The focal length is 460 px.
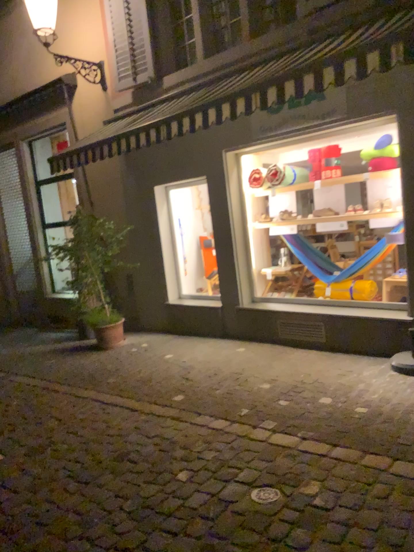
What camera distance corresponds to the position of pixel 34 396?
494cm

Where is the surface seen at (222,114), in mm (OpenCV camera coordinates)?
(144, -1398, 4152)

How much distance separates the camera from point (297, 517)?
246 cm

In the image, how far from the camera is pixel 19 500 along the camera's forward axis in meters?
2.95

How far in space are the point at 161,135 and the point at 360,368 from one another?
304 cm

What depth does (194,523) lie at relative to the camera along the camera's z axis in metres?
2.50

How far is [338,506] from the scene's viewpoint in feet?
8.21

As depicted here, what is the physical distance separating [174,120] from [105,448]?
3.08 metres

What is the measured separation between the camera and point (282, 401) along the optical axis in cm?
393

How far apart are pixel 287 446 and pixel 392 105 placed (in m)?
3.22

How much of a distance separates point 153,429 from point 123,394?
973mm

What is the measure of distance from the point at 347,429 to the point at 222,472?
3.22 feet

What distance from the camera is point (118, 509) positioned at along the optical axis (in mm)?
2721

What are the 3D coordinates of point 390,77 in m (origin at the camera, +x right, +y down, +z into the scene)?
(1.69, -1.77, 4.25)

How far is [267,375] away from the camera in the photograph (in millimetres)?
4562

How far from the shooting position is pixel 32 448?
371 cm

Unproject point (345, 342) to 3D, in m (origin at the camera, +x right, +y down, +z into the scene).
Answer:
(1.49, 0.78, 4.97)
